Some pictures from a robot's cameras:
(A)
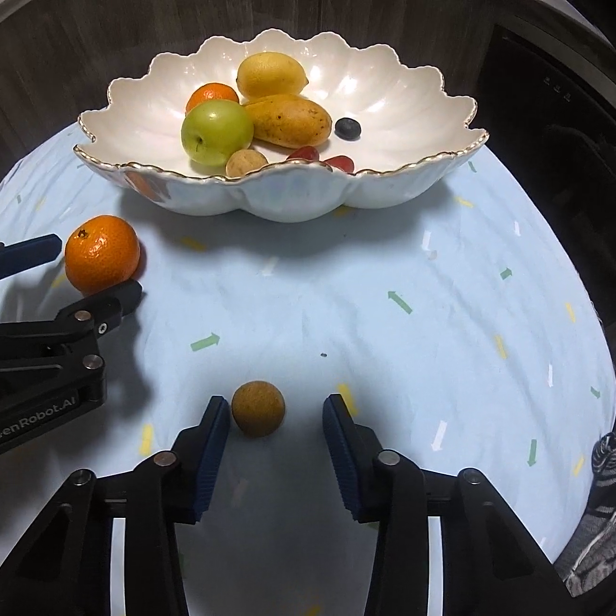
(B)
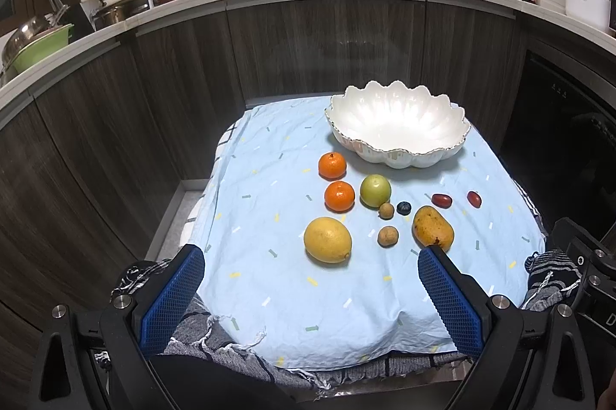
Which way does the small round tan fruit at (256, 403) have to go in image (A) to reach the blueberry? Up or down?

up

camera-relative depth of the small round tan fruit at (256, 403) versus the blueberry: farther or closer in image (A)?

closer

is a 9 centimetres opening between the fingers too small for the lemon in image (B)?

nope

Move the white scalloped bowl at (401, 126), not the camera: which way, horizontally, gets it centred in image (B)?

left

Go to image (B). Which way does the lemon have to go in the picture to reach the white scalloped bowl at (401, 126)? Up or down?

up

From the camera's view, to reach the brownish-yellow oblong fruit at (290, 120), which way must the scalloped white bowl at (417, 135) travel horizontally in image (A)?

left

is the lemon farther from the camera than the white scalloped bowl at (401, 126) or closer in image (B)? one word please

closer

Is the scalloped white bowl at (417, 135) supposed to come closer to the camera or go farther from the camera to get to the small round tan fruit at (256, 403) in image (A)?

closer

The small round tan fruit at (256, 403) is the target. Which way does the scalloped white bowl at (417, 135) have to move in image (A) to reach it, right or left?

left

